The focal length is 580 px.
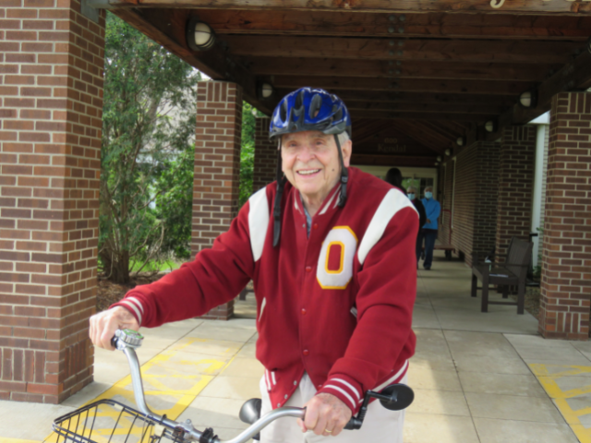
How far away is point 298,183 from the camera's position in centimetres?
210

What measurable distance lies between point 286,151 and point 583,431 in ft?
11.9

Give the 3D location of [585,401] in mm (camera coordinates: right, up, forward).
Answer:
(2488, -1539, 4984)

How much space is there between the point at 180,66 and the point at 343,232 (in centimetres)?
743

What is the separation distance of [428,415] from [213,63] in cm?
447

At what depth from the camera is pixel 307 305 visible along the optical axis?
2037mm

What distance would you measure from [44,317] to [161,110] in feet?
18.6

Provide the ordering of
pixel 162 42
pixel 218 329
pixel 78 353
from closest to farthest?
pixel 78 353, pixel 162 42, pixel 218 329

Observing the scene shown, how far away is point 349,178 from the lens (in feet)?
7.05

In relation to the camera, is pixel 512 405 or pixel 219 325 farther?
pixel 219 325

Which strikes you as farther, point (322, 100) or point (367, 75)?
point (367, 75)

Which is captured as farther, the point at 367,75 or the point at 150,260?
the point at 150,260

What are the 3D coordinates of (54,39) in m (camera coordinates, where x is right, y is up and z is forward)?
(-1.77, 1.34, 4.27)

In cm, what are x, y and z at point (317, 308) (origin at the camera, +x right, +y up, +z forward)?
(8, -30, 202)

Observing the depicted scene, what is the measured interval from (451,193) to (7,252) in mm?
15928

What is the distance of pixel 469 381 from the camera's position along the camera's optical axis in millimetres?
5395

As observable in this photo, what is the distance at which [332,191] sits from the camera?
2.14 metres

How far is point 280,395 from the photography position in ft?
6.93

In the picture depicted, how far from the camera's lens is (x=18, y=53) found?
434 cm

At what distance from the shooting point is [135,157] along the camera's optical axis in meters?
8.88

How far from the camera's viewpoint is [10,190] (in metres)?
4.34

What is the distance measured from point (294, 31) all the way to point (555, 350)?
4551 millimetres

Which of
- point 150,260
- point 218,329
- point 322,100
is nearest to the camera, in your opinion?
point 322,100
